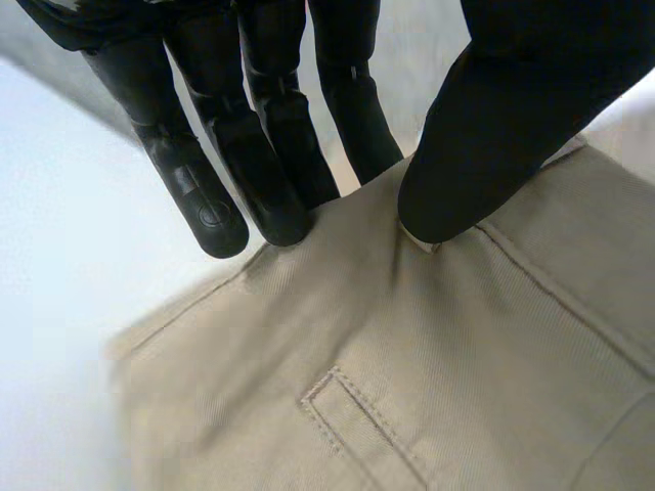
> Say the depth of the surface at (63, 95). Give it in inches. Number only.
17.8
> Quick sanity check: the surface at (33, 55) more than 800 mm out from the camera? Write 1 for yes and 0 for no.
0
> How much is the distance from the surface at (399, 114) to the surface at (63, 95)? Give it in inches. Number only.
15.4
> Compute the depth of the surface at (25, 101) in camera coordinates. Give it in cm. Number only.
43.2
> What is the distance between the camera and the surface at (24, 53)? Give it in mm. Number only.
437
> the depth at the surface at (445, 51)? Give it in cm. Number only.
47.5
